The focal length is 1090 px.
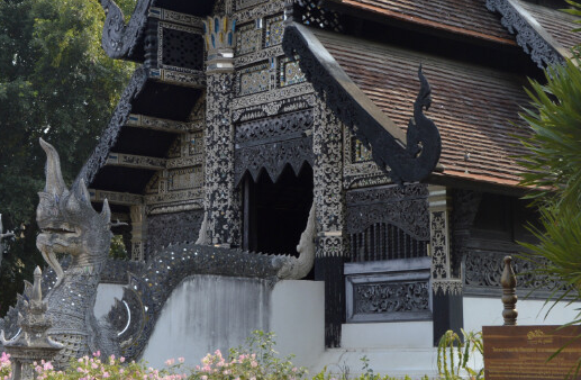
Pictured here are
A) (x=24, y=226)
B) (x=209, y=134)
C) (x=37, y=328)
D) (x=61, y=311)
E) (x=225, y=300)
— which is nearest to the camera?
(x=37, y=328)

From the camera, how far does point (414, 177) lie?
32.5 ft

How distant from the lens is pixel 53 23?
27.3 meters

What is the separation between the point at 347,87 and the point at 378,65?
3.78ft

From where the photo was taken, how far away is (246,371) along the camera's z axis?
7.32 meters

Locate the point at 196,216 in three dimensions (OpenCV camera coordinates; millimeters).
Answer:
(-1282, 357, 14885)

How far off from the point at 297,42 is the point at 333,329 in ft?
10.6

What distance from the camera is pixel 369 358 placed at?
1166 centimetres

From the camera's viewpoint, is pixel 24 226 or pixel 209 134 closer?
pixel 209 134

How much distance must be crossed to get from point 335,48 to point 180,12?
11.0 ft

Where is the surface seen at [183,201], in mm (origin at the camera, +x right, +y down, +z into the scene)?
(-1468, 161, 15063)

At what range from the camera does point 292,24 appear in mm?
11731

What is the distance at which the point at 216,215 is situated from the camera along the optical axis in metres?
13.7

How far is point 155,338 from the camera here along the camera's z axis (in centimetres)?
1085

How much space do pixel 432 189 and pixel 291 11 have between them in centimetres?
256

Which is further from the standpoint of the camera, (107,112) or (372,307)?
(107,112)

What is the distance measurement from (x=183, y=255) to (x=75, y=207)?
171 cm

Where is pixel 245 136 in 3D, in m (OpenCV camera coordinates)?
(-0.56, -0.67, 13.63)

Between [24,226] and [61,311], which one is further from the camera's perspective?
[24,226]

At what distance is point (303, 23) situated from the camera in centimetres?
1190

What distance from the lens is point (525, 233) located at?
11924 millimetres

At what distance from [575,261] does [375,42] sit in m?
6.09

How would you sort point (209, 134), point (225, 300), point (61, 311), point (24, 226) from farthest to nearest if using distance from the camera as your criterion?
point (24, 226), point (209, 134), point (225, 300), point (61, 311)
